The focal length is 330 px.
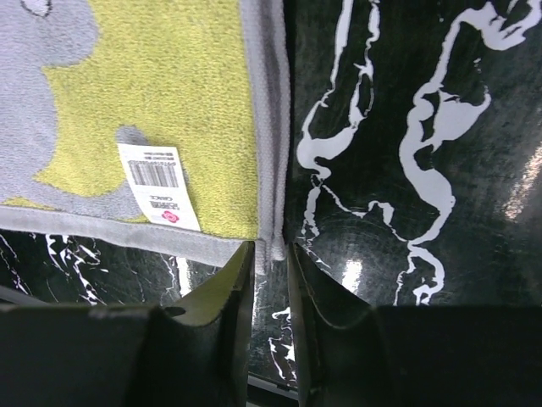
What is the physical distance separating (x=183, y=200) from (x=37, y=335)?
0.13 m

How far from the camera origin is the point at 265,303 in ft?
0.64

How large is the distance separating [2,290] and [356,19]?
14.25 inches

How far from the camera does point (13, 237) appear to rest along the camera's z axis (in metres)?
0.24

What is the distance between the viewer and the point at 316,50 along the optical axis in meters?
0.12

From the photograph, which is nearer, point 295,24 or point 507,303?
point 295,24

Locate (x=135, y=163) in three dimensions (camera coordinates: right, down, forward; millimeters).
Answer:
(-65, -20, 153)

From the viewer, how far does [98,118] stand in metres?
0.15

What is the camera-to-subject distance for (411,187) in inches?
5.15

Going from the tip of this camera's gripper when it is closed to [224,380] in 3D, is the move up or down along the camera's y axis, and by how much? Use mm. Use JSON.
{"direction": "down", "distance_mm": 23}

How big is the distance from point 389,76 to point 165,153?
96mm

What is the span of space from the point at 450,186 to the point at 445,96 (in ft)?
0.11

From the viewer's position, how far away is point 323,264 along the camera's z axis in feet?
0.54

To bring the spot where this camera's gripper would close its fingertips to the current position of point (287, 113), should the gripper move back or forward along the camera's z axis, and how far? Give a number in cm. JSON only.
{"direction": "back", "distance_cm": 2.2}

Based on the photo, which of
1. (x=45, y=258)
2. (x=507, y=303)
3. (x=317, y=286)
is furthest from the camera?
(x=45, y=258)

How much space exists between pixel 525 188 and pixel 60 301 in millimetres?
324

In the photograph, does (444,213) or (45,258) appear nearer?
(444,213)

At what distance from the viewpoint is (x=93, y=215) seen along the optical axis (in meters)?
0.19

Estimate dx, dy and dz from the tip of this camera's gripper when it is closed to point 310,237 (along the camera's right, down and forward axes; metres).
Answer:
(0.019, -0.005, 0.010)

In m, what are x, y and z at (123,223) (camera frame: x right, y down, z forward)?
(-0.083, 0.009, 0.182)

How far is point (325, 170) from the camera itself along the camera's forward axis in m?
0.14

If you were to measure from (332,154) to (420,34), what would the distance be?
5.1cm

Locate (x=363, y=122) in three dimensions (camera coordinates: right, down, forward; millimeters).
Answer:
(33, -32, 123)

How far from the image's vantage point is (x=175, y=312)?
74 mm

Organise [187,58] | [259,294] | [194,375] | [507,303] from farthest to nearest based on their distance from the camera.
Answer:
[259,294] > [507,303] > [187,58] > [194,375]

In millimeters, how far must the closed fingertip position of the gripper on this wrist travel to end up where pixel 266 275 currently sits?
36
